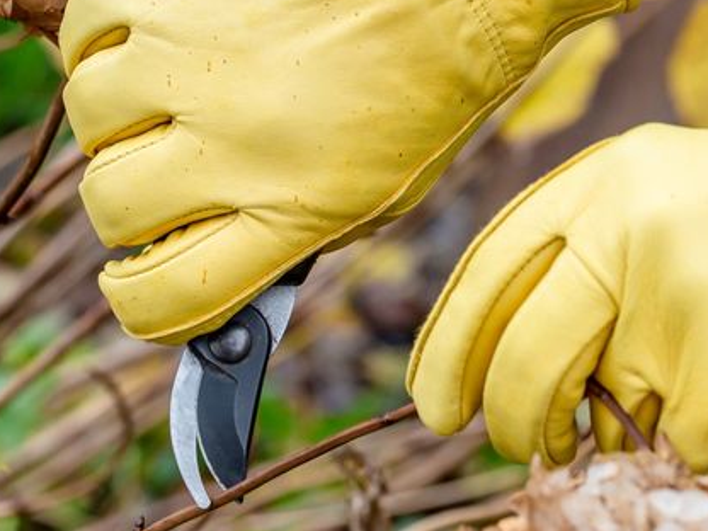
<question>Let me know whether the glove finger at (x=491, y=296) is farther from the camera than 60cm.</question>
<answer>yes</answer>
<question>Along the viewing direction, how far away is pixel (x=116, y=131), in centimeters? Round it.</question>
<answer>About 94cm from the camera.</answer>
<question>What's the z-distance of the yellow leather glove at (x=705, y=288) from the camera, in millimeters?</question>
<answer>Somewhere near 896mm.</answer>
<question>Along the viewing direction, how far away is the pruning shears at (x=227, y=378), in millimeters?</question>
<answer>That's 938mm.</answer>
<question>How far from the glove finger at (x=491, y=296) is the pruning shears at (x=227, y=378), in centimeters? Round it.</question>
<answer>Looks like 10cm.</answer>
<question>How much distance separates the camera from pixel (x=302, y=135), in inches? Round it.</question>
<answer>It's roughly 37in from the lens.</answer>
